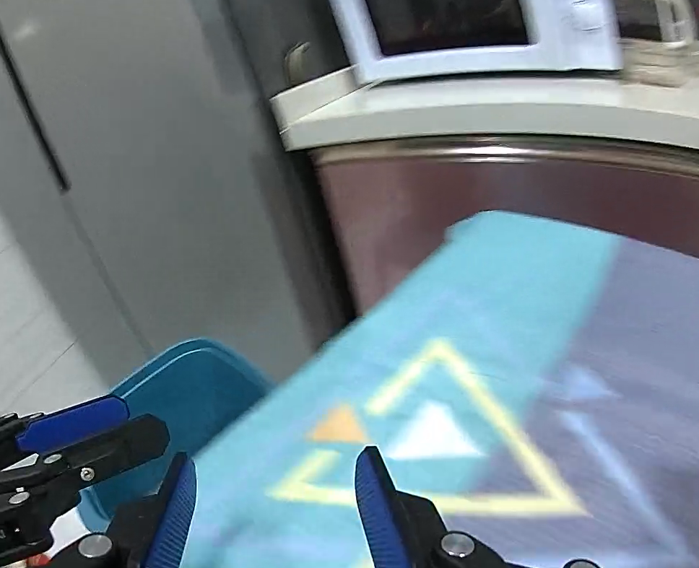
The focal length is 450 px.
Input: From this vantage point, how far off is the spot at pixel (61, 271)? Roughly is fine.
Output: 40in
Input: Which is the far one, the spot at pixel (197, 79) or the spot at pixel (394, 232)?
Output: The spot at pixel (394, 232)
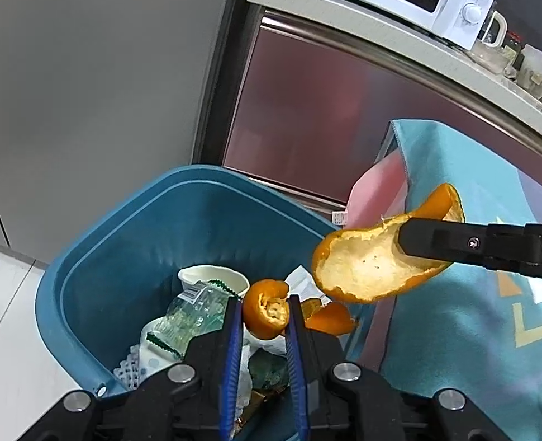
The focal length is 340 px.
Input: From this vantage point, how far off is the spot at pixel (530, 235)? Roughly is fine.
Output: 4in
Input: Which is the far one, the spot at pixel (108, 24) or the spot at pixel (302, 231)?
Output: The spot at pixel (108, 24)
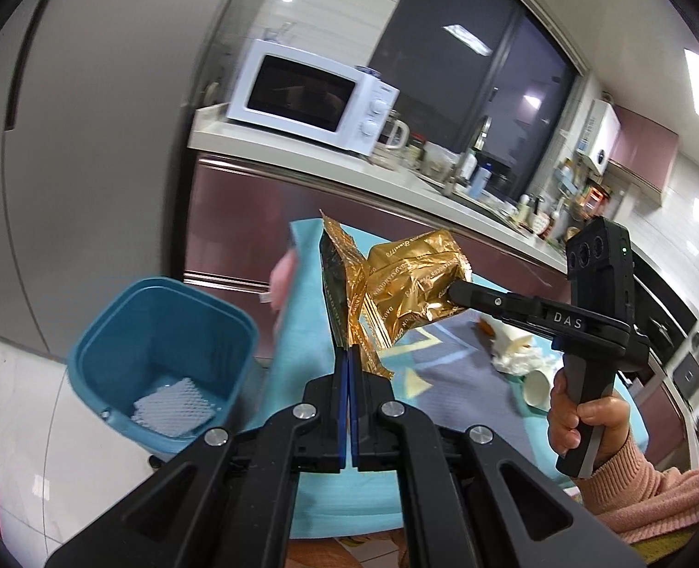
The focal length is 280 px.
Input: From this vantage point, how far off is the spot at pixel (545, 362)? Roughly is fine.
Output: 13in
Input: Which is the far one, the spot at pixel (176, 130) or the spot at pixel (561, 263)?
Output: The spot at pixel (561, 263)
